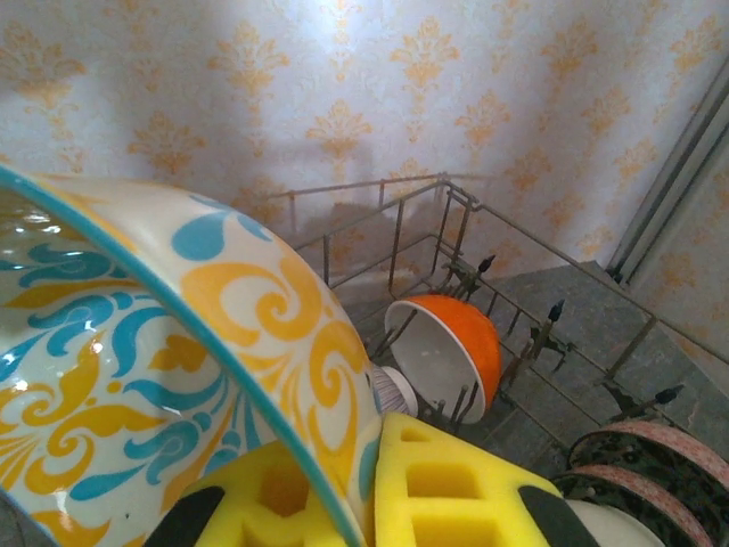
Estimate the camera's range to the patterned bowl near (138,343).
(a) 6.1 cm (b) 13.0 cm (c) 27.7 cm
(b)
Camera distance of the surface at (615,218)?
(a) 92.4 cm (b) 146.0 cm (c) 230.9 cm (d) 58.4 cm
(d)
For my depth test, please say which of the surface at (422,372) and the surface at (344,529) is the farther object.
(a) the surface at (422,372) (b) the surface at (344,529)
(a)
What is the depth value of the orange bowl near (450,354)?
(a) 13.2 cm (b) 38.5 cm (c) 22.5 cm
(b)
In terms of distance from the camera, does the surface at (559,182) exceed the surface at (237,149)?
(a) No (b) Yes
(b)
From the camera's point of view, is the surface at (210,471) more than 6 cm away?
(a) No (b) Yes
(b)
